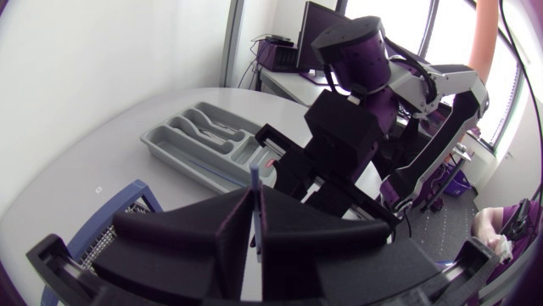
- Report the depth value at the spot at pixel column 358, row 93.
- Estimated at 148 mm.
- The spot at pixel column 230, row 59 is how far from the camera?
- Looks like 877 mm.
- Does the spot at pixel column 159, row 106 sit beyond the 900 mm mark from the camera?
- No
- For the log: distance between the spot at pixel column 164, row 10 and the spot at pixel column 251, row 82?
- About 996 mm, straight-line.
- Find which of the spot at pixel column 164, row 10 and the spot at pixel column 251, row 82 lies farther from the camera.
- Looks like the spot at pixel column 251, row 82.
